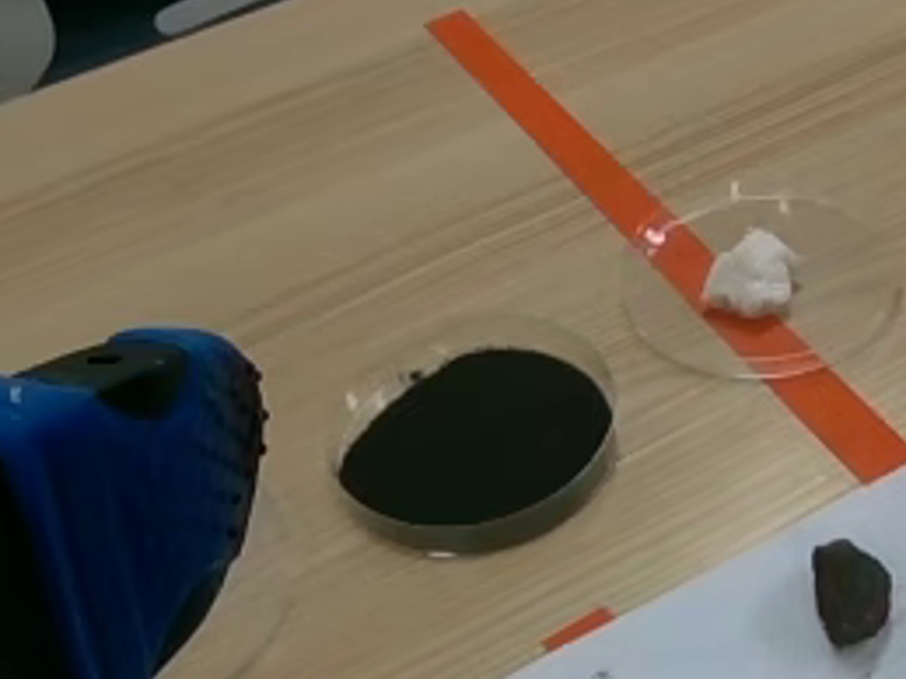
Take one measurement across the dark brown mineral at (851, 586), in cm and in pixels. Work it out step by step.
Actual size ≈ 2.6 cm
Edge pixels: (851, 544), (851, 645)
Apparent size = 645 - 544 = 101 px
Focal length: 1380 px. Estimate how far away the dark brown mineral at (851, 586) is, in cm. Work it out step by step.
Depth = focal length * actual size / apparent size = 1380 * 2.6 / 101 = 35.5 cm
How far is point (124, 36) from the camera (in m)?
1.187
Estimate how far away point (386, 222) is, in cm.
50.4
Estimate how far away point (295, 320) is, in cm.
47.0
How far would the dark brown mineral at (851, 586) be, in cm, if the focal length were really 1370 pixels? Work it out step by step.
Depth = focal length * actual size / apparent size = 1370 * 2.6 / 101 = 35.3 cm
